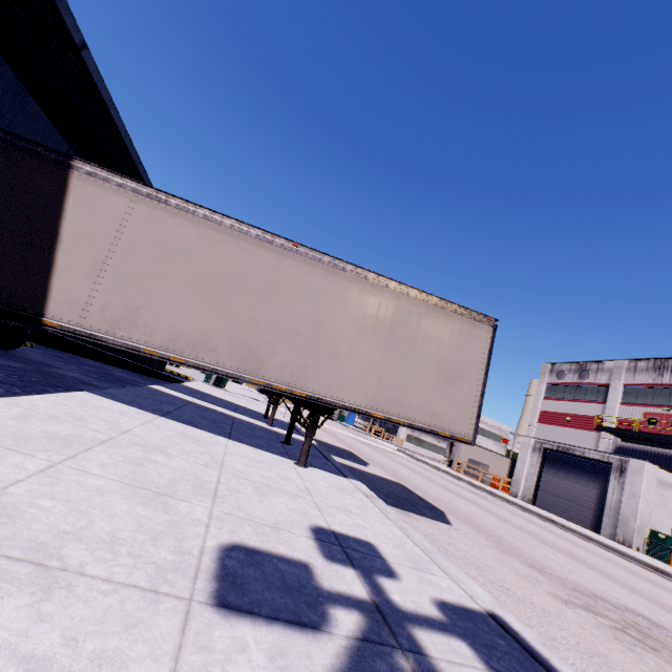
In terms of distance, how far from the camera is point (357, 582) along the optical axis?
2.59m

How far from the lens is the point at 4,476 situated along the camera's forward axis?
2.19 metres

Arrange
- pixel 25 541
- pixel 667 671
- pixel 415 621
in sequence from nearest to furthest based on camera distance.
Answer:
1. pixel 25 541
2. pixel 415 621
3. pixel 667 671

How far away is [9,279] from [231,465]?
459 cm

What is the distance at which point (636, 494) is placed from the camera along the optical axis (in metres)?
19.2

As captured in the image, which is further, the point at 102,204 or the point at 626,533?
the point at 626,533

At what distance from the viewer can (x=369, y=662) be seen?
176 centimetres

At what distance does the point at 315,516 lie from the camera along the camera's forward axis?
377cm

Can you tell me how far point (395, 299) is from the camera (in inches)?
275

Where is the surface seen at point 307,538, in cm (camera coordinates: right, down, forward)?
(-26, 184, 307)

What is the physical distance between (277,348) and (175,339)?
174 centimetres

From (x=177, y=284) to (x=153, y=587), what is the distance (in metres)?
5.09

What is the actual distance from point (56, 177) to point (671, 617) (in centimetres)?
1420

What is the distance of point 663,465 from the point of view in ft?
82.9

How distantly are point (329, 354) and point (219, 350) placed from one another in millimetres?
1998

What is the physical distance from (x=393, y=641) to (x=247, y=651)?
98cm

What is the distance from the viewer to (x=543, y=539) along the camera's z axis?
440 inches

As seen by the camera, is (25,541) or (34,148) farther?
(34,148)

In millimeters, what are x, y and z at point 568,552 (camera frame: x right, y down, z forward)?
(7111, 6630, 10273)

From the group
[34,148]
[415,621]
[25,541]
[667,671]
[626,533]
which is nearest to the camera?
[25,541]

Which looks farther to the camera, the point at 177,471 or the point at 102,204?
the point at 102,204

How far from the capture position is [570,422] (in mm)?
33344

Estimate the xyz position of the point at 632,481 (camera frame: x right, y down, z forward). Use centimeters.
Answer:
(1728, 847, 1958)
